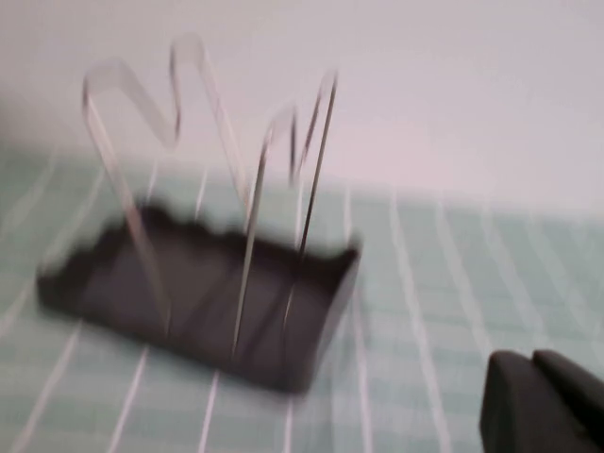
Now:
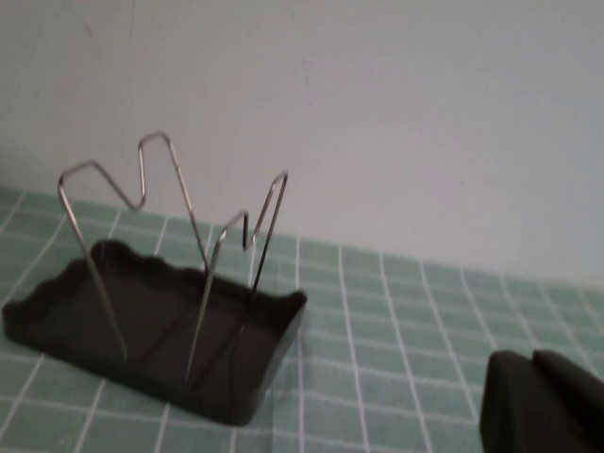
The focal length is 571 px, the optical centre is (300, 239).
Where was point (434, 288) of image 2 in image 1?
[501, 242]
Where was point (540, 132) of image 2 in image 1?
out of view
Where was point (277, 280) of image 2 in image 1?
[327, 239]
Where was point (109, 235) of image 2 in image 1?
[145, 199]
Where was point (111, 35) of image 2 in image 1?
out of view
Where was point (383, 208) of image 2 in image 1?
[440, 156]
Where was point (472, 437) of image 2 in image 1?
hidden
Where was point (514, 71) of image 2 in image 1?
out of view
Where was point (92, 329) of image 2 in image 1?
[130, 295]
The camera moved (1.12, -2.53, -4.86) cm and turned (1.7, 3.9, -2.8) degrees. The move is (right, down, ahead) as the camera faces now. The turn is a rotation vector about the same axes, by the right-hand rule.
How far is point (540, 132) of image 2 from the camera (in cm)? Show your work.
In image 1: out of view, so can't triangulate
Estimated depth ~ 58.1 cm
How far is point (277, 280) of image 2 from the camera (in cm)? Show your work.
In image 1: (327, 239)
Lens distortion: small
With the camera's turn undone = (327, 239) rotated by (-1.7, -3.9, 2.8) degrees = (288, 256)
Shift in y = 256 - 280 = -24 px
Pixels from centre = 256 - 239 = 17 px
Depth = (focal length * move down - pixels from centre * move ahead) / shift = (571 * (-2.53) - 17 * (-4.86)) / (-24) = (-1444.63 - (-82.62)) / (-24) = -1362.01 / (-24) = 56.8 cm
